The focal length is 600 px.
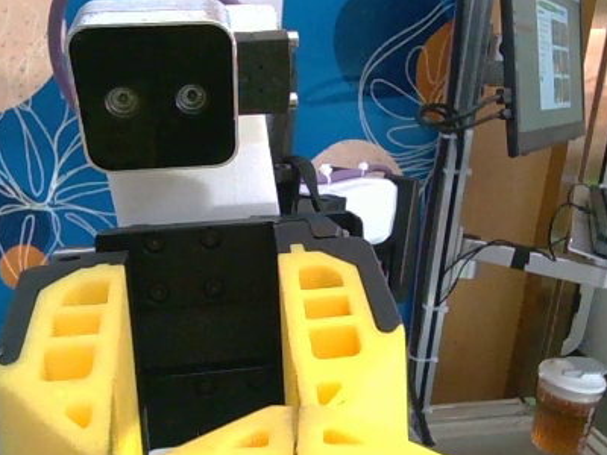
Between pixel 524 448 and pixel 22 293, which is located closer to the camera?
pixel 22 293

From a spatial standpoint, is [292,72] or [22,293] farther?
[292,72]

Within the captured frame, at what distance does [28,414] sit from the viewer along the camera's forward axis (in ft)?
0.369

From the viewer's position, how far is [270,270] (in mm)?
176

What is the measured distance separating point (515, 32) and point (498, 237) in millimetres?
579

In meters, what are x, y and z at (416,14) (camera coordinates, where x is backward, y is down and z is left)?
(-0.777, -0.279, -0.147)

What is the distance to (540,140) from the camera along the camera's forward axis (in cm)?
70.7

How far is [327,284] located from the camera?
6.04 inches

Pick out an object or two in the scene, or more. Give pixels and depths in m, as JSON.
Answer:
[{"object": "cup", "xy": [563, 407], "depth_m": 0.864}, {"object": "monitor", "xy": [540, 41], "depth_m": 0.713}]

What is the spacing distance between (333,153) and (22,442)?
0.712m

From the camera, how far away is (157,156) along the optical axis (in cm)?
16.5

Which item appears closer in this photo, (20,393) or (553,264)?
(20,393)

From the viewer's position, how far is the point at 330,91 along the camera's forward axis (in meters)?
0.780

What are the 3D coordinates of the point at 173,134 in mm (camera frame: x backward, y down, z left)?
(-162, -25, 35)

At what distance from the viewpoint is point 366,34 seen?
76.8 cm

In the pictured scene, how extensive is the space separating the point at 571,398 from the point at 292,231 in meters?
0.819

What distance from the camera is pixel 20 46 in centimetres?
67.4
